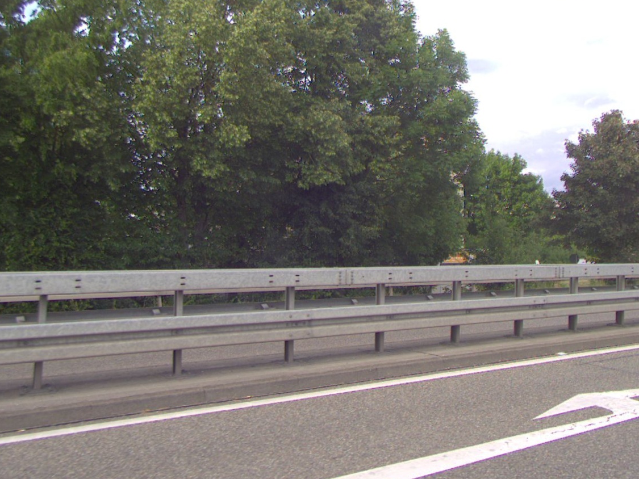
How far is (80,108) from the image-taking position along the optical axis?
14439 mm

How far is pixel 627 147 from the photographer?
3035 cm

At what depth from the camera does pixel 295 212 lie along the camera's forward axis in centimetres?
2076

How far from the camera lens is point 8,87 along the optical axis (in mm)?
13683

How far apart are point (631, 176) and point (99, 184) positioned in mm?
26535

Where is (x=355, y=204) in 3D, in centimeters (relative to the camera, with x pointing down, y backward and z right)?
(-131, -2147, 135)

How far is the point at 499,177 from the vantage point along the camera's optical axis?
57612mm

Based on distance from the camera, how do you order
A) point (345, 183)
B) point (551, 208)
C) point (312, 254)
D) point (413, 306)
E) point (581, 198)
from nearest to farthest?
1. point (413, 306)
2. point (345, 183)
3. point (312, 254)
4. point (581, 198)
5. point (551, 208)

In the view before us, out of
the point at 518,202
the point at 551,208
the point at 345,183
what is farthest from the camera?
the point at 518,202

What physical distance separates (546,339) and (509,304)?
0.65 m

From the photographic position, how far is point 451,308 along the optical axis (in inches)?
289

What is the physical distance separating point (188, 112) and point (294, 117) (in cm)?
334

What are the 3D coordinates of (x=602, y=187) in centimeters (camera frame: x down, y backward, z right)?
(-272, -3060, 1517)

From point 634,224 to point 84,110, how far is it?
29.0 m

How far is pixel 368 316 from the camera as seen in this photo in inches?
262

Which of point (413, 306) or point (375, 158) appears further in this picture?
point (375, 158)

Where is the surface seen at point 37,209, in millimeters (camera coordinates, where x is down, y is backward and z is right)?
(-836, -15984, -8223)

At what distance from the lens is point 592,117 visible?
106 feet

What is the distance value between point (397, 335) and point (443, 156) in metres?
12.8

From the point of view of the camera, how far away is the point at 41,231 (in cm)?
1605

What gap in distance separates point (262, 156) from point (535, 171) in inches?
1856

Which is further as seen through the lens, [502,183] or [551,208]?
[502,183]

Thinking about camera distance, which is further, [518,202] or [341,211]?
[518,202]
